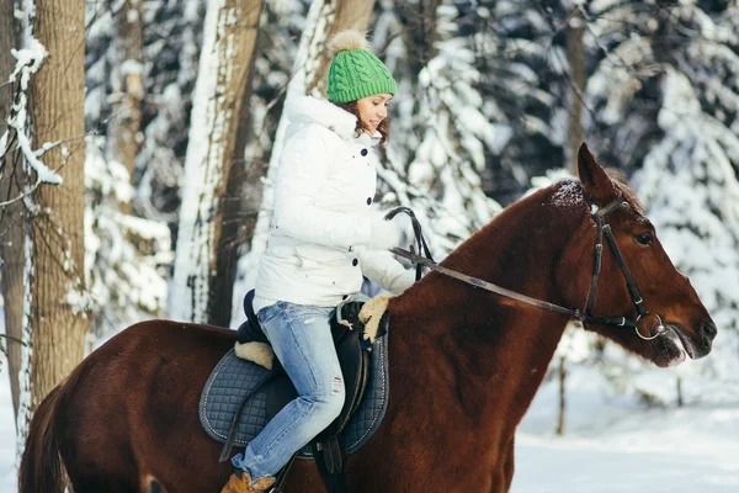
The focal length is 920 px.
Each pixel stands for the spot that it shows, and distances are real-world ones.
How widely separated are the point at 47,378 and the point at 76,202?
54.3 inches

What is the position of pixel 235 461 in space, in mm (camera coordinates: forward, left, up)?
(4250, 615, -989)

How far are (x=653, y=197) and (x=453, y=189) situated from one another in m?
6.30

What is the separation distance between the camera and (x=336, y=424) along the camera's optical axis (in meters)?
4.23

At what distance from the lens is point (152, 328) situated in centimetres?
482

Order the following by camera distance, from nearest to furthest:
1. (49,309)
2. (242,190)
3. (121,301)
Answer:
(49,309) < (242,190) < (121,301)

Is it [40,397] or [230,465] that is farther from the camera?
[40,397]

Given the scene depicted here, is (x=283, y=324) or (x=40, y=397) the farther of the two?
(x=40, y=397)

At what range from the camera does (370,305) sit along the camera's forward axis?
428 centimetres

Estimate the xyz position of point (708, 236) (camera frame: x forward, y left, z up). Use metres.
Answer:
(17.14, -6.30, 0.19)

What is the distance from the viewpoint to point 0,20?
24.0 ft

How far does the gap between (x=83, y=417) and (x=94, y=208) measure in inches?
361

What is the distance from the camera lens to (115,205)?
15273 millimetres

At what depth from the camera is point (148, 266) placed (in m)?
15.1

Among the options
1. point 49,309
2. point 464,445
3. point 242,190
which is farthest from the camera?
point 242,190

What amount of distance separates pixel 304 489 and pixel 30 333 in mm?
3642

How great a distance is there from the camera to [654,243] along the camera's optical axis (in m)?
4.20

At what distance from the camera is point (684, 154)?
17.2 metres

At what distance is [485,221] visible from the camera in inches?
443

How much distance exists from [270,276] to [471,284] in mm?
944

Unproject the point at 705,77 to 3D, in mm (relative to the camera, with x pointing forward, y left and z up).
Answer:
(17109, -6220, 3139)

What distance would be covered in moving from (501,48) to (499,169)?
4079 millimetres

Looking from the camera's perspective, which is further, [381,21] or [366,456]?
[381,21]
